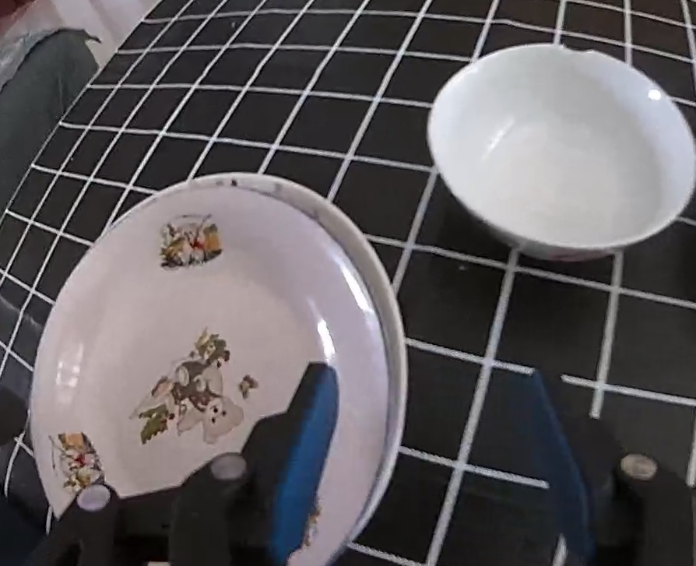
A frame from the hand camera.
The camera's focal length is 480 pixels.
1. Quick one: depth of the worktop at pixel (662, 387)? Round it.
7in.
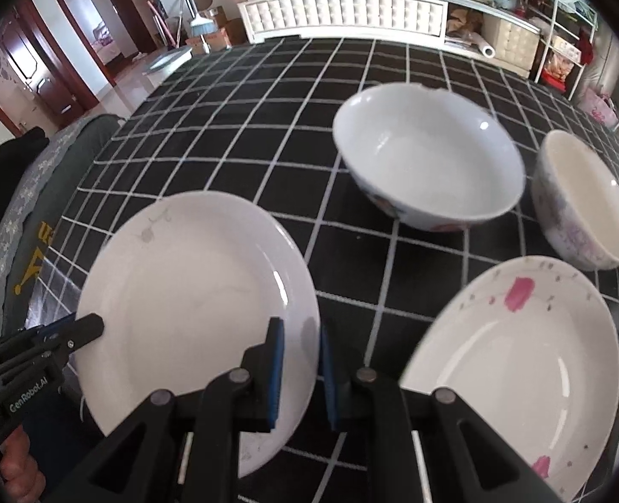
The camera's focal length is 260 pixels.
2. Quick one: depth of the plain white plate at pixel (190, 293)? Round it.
5in.
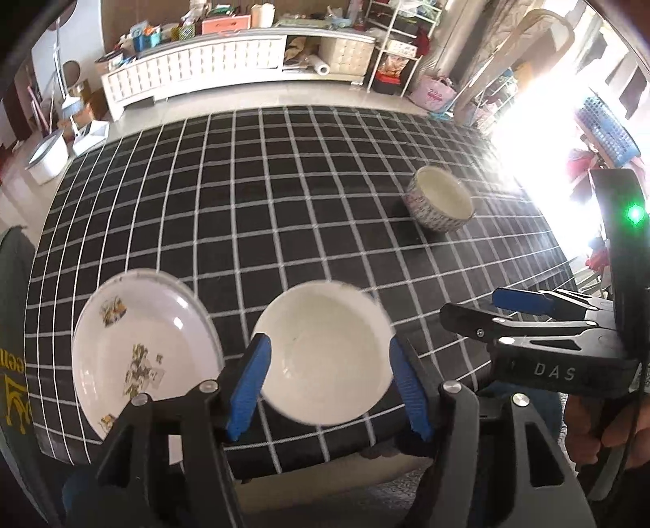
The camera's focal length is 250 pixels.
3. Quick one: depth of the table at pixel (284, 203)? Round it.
12in.
